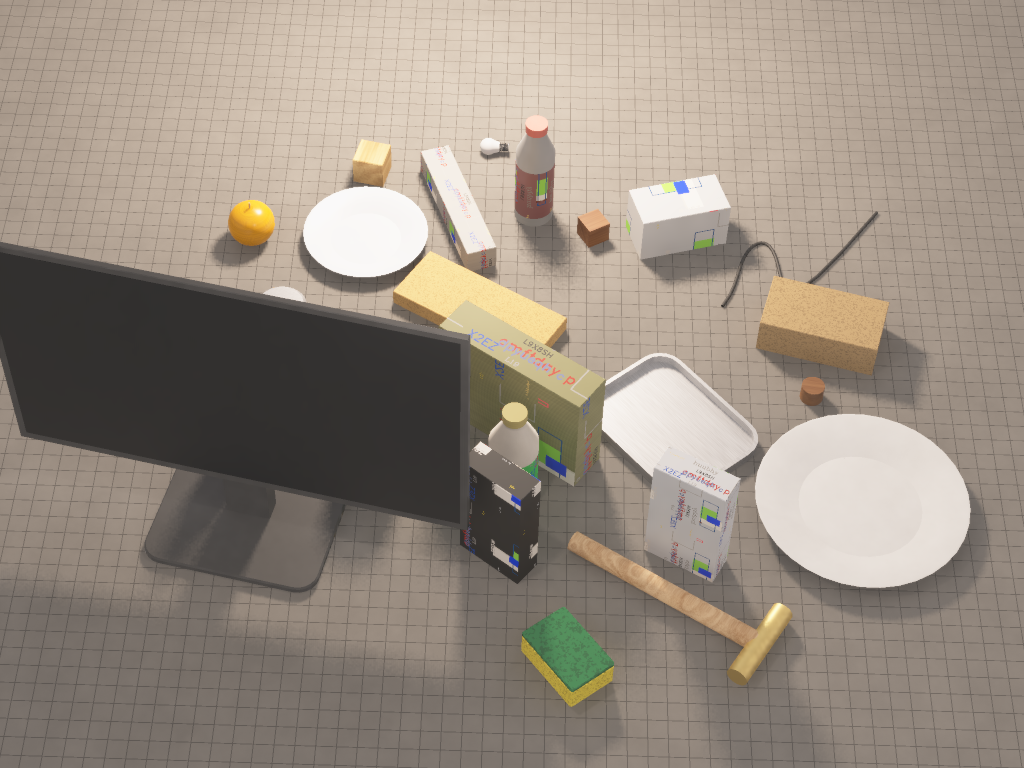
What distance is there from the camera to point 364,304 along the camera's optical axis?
2.771 m

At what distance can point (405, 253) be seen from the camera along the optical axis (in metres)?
2.815

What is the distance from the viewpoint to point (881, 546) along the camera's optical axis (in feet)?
8.310

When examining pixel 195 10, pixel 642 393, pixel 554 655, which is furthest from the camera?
pixel 195 10

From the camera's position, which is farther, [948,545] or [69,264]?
[948,545]

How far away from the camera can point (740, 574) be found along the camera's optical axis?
2507 mm

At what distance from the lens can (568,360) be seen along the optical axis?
2.509 m

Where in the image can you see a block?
(372, 163)

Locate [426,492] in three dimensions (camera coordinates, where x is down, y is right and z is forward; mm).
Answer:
(126, -99, 2393)

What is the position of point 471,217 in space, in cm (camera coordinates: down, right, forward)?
(-22.8, -5.5, 282.5)

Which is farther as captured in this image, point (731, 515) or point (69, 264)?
point (731, 515)

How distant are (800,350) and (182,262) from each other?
0.842m

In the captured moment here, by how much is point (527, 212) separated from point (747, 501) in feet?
1.781

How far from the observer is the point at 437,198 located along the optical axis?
2875mm

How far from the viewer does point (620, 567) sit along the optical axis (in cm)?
248.2

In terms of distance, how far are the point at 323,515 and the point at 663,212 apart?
63.9 centimetres

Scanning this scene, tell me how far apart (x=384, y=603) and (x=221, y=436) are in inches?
11.08

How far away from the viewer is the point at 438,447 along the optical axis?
2321 millimetres
